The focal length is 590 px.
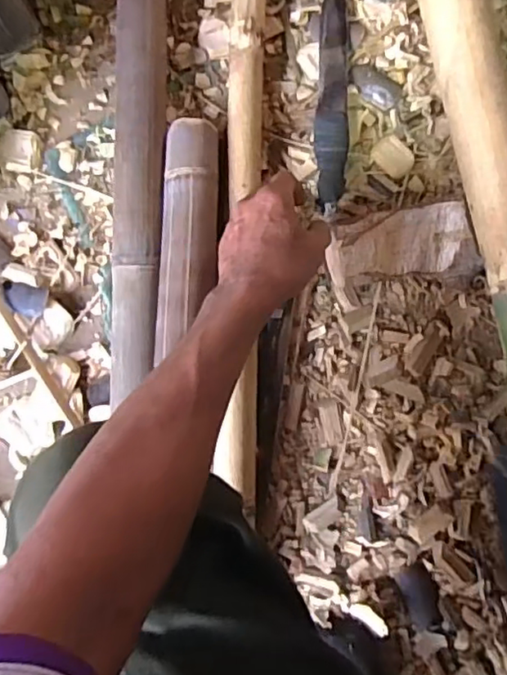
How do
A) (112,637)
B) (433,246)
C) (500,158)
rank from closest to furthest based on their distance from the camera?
(112,637)
(500,158)
(433,246)

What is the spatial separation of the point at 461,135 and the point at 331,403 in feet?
0.97

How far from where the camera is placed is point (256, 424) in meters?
0.60

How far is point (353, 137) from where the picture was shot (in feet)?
2.05

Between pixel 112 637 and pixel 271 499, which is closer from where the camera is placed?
pixel 112 637

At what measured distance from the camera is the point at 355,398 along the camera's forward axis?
621 mm

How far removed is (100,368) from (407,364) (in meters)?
0.32

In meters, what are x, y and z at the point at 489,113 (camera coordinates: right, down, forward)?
(0.218, -0.207, 0.523)

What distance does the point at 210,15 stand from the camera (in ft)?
2.09

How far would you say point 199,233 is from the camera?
0.57 m

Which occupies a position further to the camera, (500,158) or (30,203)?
(30,203)

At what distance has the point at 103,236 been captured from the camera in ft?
2.09

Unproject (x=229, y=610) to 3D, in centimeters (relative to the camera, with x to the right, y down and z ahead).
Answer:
(-1.5, 17.0, 39.6)

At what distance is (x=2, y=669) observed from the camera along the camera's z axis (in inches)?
9.98

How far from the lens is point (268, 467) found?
61.4cm

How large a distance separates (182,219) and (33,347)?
0.21 metres

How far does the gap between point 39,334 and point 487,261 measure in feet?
1.51

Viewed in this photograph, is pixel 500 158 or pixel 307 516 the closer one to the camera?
pixel 500 158

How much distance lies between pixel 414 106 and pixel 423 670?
572 mm

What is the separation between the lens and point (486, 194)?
1.755 feet

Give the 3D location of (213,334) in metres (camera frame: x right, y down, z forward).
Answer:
(-0.027, -0.003, 0.408)

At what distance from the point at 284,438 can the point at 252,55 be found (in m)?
0.40

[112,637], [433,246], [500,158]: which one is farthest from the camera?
[433,246]
